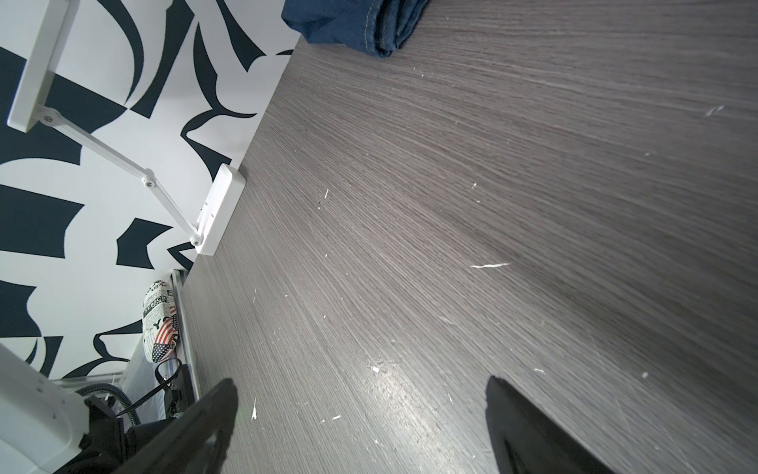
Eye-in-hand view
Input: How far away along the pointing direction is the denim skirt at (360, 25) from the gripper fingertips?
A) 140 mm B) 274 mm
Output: B
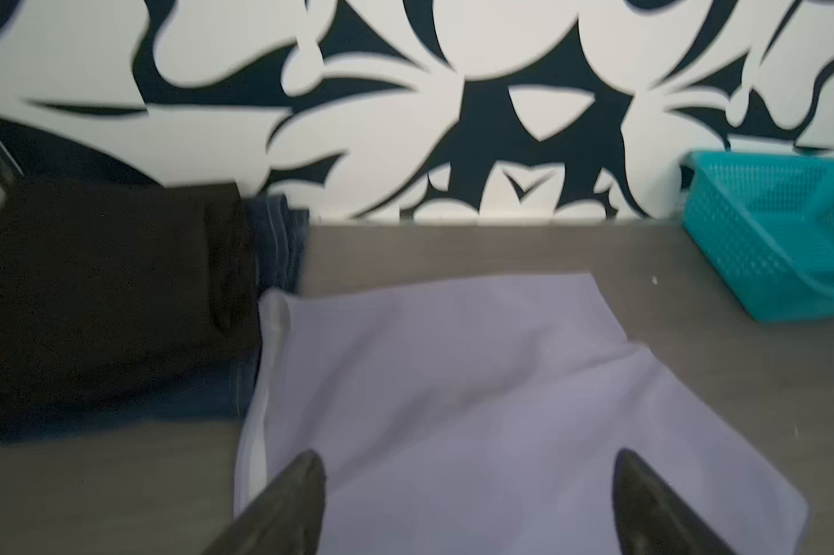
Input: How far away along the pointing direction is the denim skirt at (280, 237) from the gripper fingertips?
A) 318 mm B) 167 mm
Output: A
